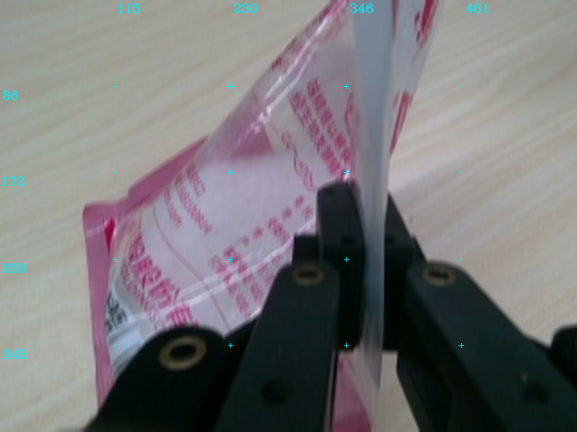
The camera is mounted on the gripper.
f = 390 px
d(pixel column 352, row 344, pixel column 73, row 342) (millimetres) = 135
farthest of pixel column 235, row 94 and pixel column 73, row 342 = pixel column 235, row 94
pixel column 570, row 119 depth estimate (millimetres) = 205
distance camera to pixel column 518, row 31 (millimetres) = 245
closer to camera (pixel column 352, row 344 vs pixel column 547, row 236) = pixel column 352, row 344
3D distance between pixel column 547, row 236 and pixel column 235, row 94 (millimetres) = 182
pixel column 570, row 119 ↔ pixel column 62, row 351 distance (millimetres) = 276
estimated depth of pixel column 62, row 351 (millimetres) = 167
